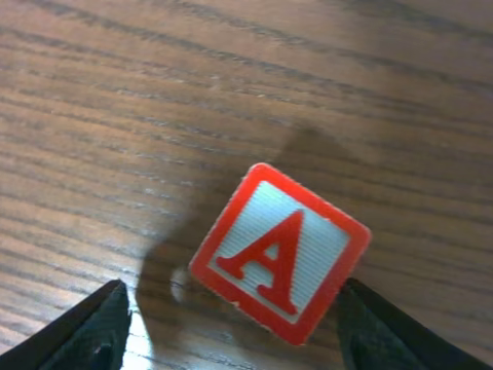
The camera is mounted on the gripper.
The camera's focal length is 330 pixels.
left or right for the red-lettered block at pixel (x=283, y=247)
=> Right
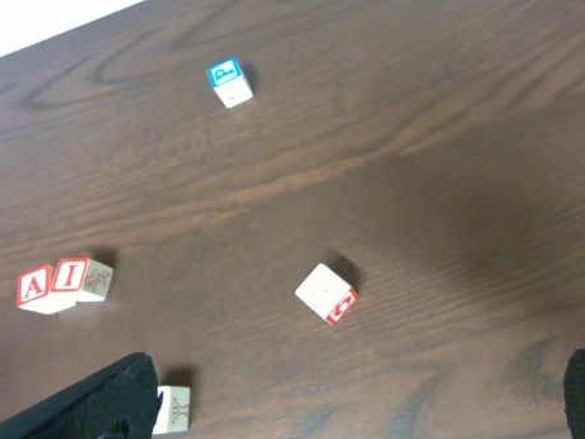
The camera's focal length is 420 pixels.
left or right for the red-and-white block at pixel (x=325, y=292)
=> Left
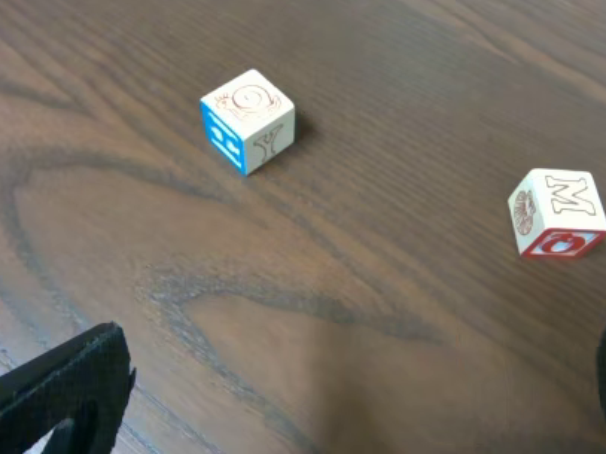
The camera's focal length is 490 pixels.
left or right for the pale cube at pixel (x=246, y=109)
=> Left
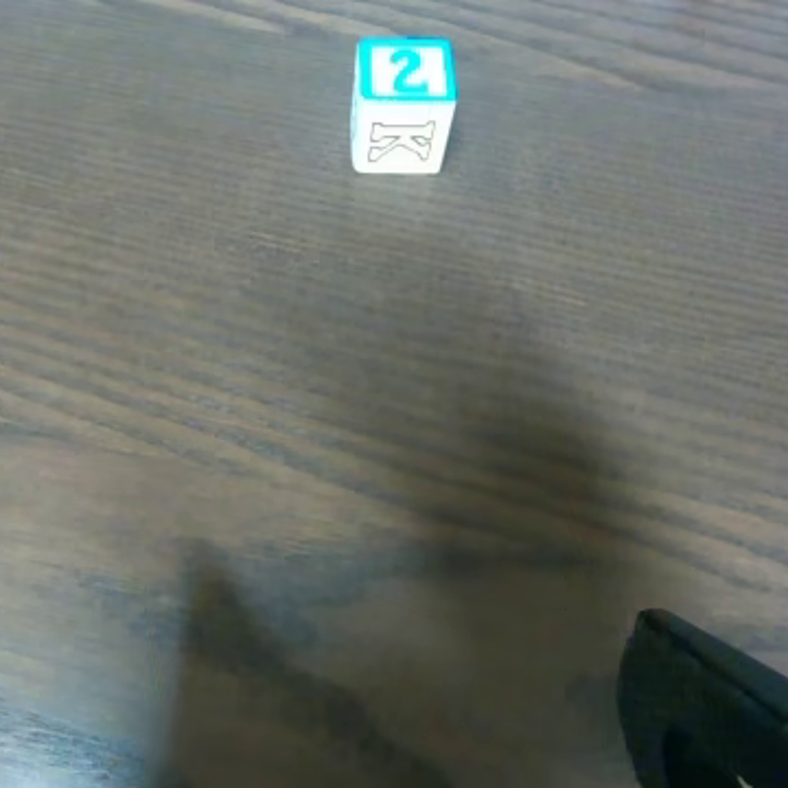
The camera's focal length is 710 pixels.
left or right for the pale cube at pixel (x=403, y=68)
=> Right
